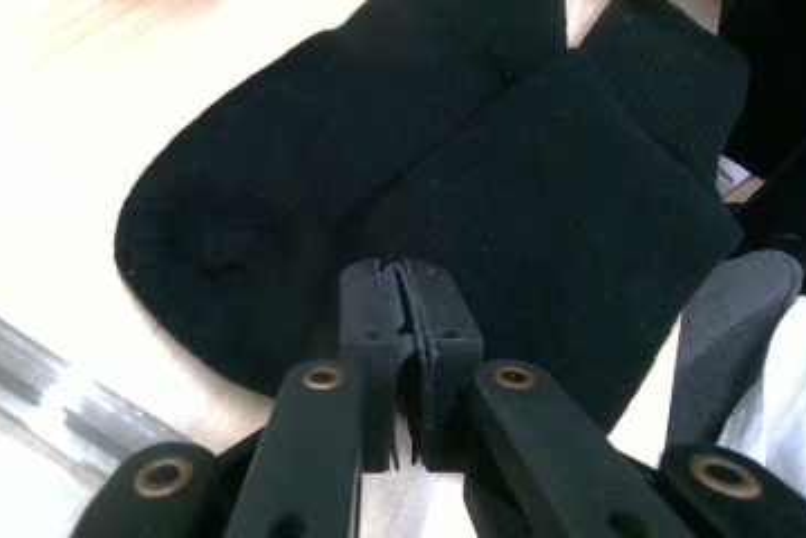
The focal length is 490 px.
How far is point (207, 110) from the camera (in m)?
0.127
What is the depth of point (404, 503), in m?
0.103
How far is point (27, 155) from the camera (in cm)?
10.8
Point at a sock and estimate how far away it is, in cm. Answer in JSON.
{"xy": [560, 207], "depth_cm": 15.0}
